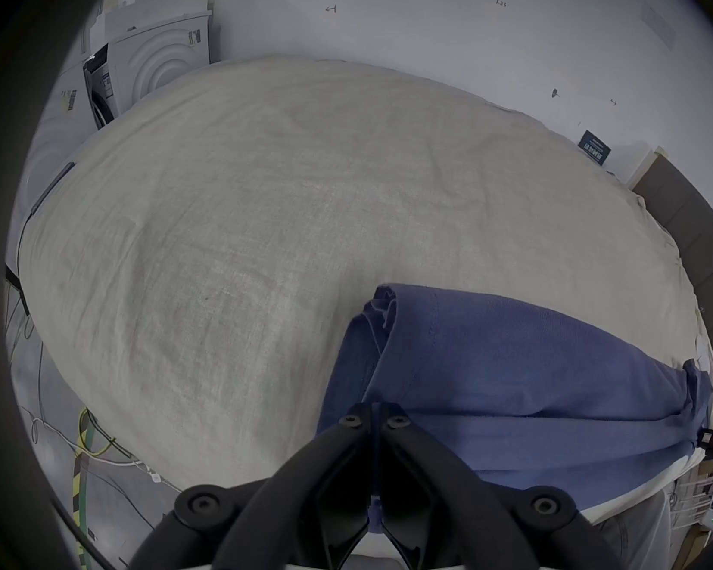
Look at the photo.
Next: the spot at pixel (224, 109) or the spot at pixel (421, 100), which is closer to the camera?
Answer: the spot at pixel (224, 109)
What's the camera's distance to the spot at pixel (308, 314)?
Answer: approx. 138mm
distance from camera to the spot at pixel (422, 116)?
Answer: approx. 330mm
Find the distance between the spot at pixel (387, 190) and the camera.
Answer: approx. 204mm
